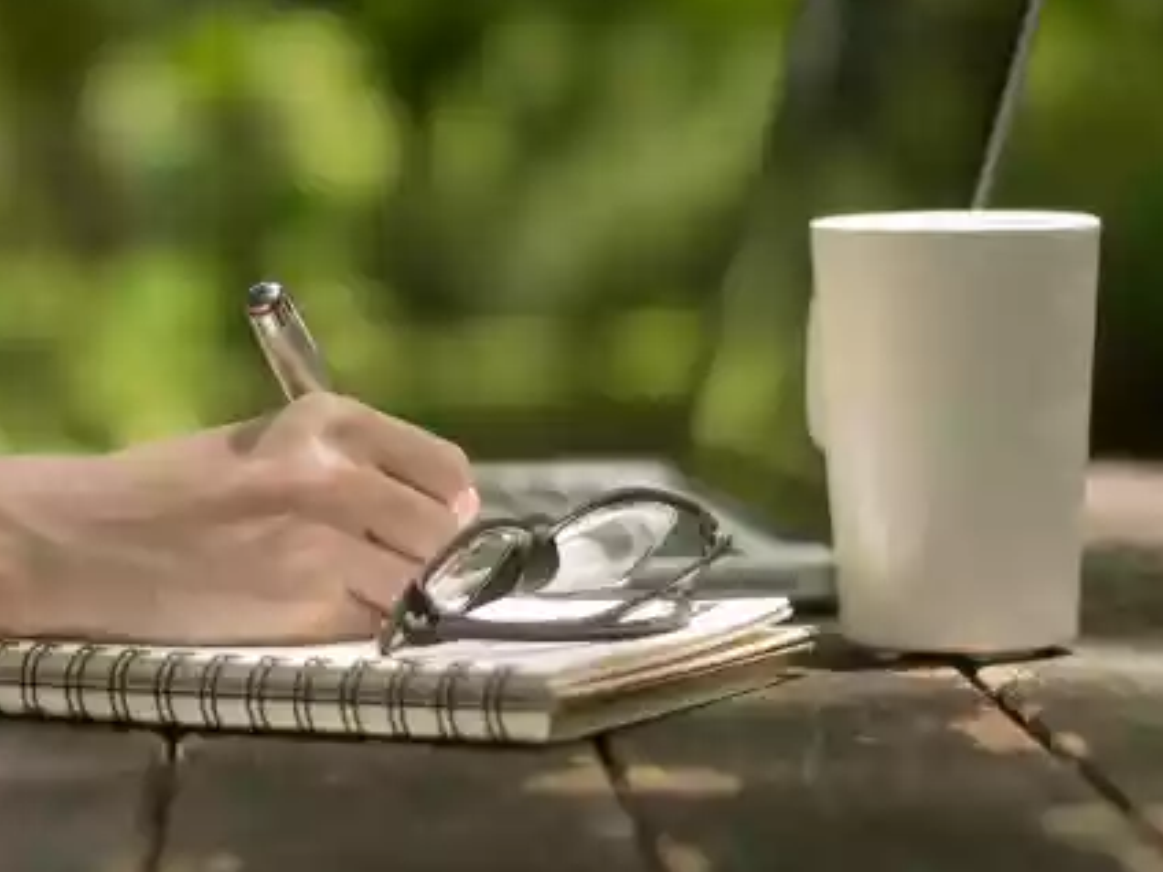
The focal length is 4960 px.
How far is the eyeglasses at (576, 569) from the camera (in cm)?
138.6
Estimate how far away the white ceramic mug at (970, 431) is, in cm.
138.2
